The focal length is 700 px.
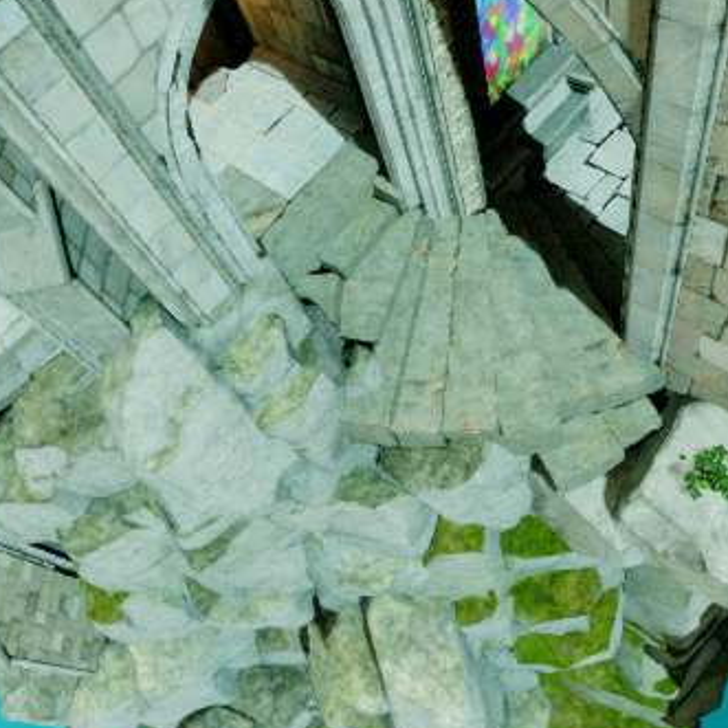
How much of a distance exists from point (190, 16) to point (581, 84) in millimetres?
7955

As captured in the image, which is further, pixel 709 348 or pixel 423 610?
pixel 423 610

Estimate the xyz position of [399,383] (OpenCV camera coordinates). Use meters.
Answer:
(0.44, 0.24, 9.97)

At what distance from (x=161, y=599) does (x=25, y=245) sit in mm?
11428

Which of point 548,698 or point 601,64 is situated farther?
point 548,698

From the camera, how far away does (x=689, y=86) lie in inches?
239

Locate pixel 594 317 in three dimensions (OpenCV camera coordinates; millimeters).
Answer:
(3313, -728, 10719)

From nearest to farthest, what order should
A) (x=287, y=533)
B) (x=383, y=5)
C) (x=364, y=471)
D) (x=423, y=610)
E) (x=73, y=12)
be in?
(x=73, y=12)
(x=383, y=5)
(x=364, y=471)
(x=287, y=533)
(x=423, y=610)

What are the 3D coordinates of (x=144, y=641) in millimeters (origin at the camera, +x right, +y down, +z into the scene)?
(-5386, 6619, 17130)

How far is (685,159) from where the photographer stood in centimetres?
679

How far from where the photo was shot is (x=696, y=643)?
16229 millimetres

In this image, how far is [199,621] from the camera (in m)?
17.2

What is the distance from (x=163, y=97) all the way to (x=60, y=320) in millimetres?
2858

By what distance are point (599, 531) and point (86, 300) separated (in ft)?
25.2

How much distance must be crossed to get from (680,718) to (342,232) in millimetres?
13974

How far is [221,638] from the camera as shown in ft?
58.4

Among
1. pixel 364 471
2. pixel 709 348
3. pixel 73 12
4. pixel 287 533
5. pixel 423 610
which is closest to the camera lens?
pixel 73 12

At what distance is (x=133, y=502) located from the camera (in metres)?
11.7

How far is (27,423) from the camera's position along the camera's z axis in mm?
10531

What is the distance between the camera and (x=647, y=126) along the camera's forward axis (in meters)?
6.76

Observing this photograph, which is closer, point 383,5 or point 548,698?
point 383,5

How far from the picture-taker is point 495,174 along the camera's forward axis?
11.3 m

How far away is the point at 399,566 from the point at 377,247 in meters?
6.50
